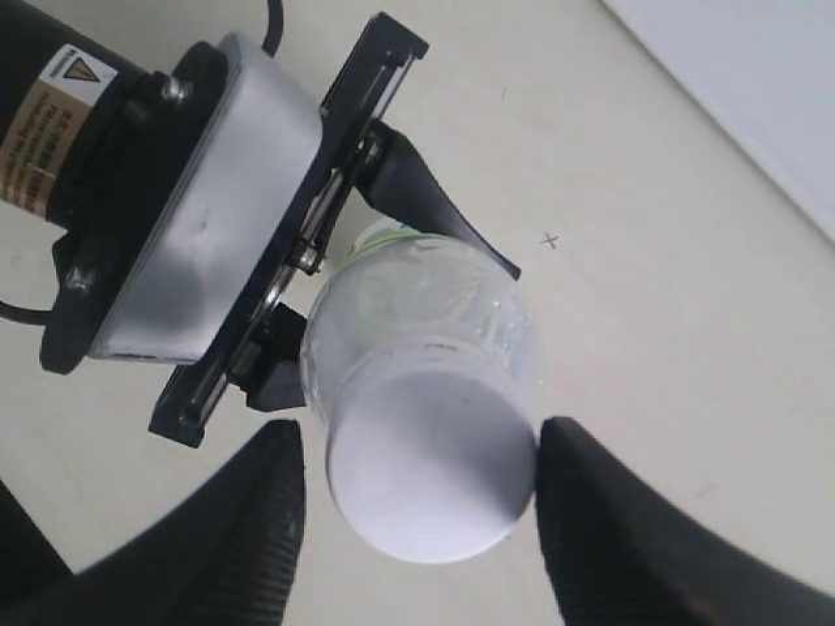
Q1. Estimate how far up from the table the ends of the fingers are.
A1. Around 227 mm

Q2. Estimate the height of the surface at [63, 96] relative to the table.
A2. Around 175 mm

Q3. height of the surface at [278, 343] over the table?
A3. Around 121 mm

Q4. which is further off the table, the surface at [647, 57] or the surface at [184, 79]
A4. The surface at [184, 79]

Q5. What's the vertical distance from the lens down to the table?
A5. Around 347 mm

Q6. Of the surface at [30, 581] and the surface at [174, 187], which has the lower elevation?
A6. The surface at [30, 581]

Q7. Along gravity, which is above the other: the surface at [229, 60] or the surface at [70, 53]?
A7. The surface at [229, 60]

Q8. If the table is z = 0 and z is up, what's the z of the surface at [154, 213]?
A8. Around 218 mm

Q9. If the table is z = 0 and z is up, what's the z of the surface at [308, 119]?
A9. Around 210 mm

